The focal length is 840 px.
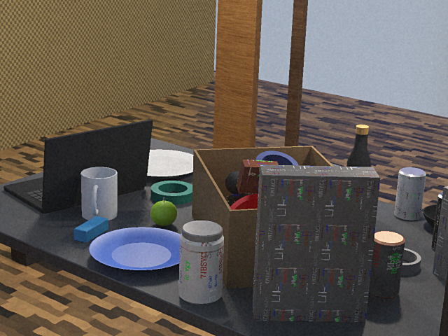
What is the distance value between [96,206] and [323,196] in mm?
691

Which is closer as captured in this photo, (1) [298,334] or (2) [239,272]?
(1) [298,334]

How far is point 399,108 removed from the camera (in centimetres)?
671.7

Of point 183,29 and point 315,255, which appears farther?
point 183,29

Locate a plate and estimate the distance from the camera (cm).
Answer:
(137,248), 186.1 cm

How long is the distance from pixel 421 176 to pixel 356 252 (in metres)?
0.574

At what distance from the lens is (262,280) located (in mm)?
1554

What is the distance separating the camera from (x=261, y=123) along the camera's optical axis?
615.6cm

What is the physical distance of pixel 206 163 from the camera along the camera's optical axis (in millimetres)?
2030

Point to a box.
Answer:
(314,243)

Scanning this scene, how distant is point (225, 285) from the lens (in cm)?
170.8

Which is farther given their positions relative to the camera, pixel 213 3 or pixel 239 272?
pixel 213 3

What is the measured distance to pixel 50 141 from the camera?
196.6 cm

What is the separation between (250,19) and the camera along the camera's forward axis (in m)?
3.965

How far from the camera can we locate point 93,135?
6.703ft

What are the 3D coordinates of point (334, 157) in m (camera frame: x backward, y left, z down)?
(-5.456, -0.717, -0.071)

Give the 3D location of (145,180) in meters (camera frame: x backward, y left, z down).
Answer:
(-2.220, 0.208, 0.032)

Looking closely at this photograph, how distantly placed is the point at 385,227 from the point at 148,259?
604 mm

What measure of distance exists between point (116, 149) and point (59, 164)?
16.4 cm
